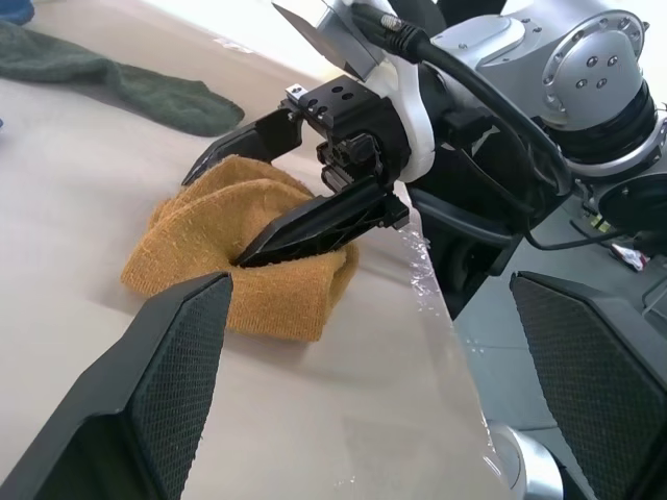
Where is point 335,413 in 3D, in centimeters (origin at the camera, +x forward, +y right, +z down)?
(15.0, 0.0, 5.9)

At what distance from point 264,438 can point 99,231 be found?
0.11 m

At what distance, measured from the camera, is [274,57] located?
45.7 centimetres

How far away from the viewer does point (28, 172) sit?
0.18 metres

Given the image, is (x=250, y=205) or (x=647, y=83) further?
(x=647, y=83)

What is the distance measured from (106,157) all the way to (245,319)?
134 mm

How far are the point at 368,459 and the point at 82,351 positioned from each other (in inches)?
3.96

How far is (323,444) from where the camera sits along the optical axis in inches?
5.46

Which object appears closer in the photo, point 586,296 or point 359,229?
point 586,296

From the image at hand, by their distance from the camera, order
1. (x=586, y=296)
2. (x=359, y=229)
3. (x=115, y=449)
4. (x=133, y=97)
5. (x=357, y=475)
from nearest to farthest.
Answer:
(x=115, y=449), (x=586, y=296), (x=357, y=475), (x=359, y=229), (x=133, y=97)

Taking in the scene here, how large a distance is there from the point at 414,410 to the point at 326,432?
0.142 feet

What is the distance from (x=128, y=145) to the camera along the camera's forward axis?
9.39 inches

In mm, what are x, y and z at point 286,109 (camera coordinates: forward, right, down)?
(213, -26, -74)

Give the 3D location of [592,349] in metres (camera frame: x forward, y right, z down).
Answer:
(0.072, 0.045, 0.017)

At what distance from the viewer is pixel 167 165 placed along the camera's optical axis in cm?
23.9

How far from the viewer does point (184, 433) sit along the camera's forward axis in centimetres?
7.1

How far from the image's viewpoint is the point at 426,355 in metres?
0.20

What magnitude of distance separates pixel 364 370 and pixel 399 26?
0.431 ft

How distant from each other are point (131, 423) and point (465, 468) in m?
0.14

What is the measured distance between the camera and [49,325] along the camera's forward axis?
0.13 meters

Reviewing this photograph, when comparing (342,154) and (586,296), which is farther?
(342,154)

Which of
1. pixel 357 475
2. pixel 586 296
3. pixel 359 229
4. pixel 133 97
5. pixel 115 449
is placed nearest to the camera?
pixel 115 449

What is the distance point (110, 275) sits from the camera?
6.22 inches
